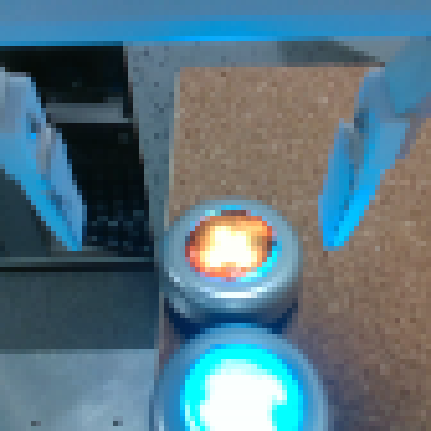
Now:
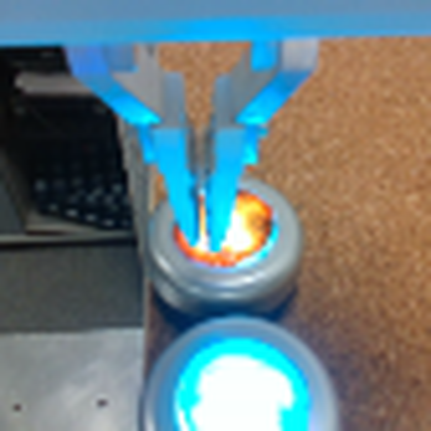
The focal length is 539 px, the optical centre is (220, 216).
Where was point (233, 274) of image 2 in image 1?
[237, 287]
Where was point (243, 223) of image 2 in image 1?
[247, 241]
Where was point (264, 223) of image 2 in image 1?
[265, 241]
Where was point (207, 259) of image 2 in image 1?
[214, 272]
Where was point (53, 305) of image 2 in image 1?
[72, 327]
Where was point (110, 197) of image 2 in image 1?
[131, 223]
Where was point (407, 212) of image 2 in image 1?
[403, 237]
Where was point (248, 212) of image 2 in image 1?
[253, 232]
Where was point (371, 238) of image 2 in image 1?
[368, 260]
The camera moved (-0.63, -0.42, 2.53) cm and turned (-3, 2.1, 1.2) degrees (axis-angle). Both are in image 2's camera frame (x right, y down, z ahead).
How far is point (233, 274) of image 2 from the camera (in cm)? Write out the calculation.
Same point in image 1: (237, 287)
Lens distortion: small
Without the rotation = (237, 287) rotated by (3, -2.1, -1.2) degrees = (218, 258)
Disparity in y = 258 - 274 = -16 px
Pixels from centre = 258 - 216 = 42 px
Depth = (focal length * move down - pixels from centre * move ahead) / disparity = (539 * (-0.42) - 42 * 2.53) / (-16) = (-226.38 - 106.26) / (-16) = -332.64 / (-16) = 20.8 cm
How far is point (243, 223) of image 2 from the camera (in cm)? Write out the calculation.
Same point in image 1: (247, 241)
Lens distortion: small
Without the rotation = (247, 241) rotated by (3, -2.1, -1.2) degrees = (227, 212)
Disparity in x = 227 - 243 = -16 px
Pixels from centre = 227 - 220 = 7 px
Depth = (focal length * move right - pixels from centre * move ahead) / disparity = (539 * (-0.63) - 7 * 2.53) / (-16) = (-339.57 - 17.71) / (-16) = -357.28 / (-16) = 22.3 cm
